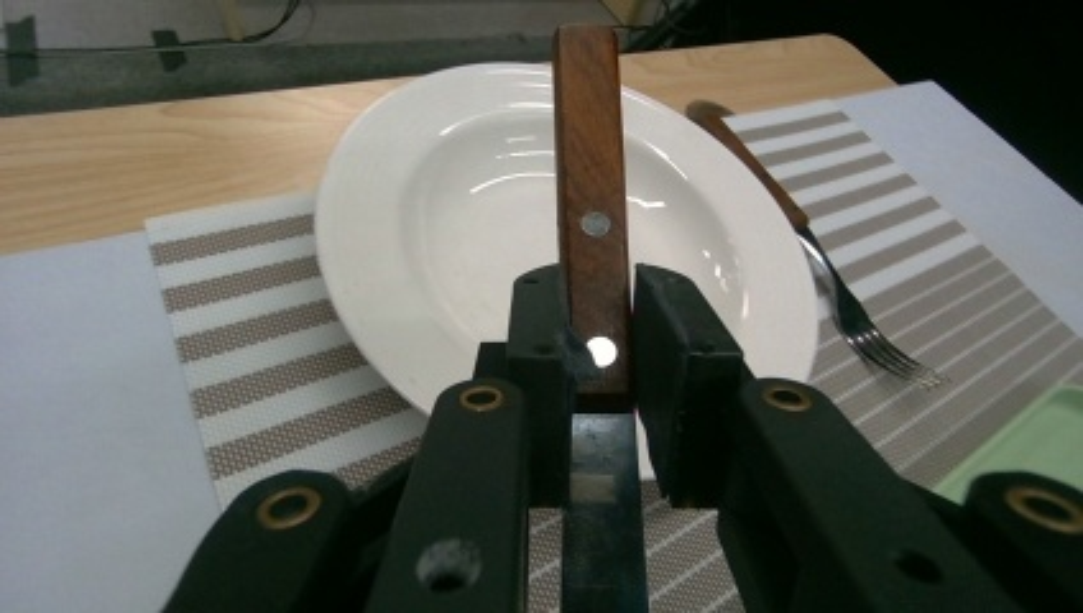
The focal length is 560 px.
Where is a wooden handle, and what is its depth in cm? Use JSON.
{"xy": [591, 215], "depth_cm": 9.9}
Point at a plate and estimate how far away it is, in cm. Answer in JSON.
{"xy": [438, 187], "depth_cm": 24.7}
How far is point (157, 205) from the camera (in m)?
0.250
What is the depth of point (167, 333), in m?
0.201
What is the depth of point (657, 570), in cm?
19.8
